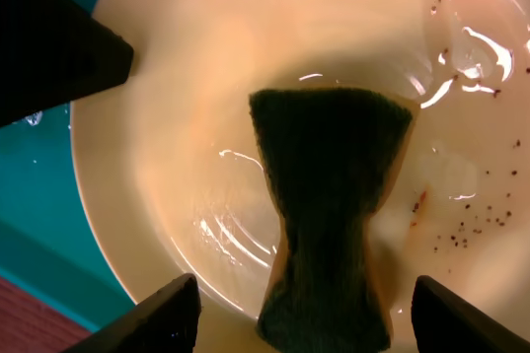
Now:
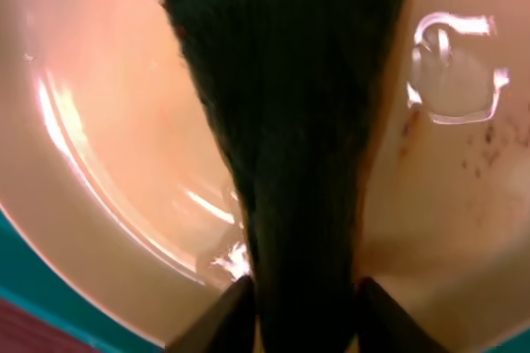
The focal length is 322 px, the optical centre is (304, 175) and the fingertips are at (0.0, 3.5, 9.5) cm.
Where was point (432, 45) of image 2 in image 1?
[436, 149]
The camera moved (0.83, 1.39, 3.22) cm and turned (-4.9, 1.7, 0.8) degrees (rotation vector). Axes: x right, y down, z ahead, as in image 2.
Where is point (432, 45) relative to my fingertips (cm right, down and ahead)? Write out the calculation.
Match in image 1: (436, 149)
Lens distortion: small
Corrected for the turn = (436, 149) rotated by (4.9, -1.7, -0.8) degrees = (426, 120)
Disparity in y = 120 - 45 = 75 px
Pixels from centre = 120 - 175 = -55 px
Depth = (focal length * move down - pixels from centre * move ahead) / disparity = (322 * 1.39 - (-55) * 3.22) / 75 = (447.58 - (-177.1)) / 75 = 624.68 / 75 = 8.3 cm
Right of the camera = (x - centre x) * depth / focal length = (432 - 304) * 8.3 / 322 = 3.3 cm
Down from the camera = (y - centre y) * depth / focal length = (45 - 175) * 8.3 / 322 = -3.4 cm
From the fingertips = (right, down, depth) - fingertips = (3.3, -3.4, 8.3) - (0.0, 3.5, 9.5) = (3.3, -6.9, -1.2) cm
Would closing now pinch that exact spot? no
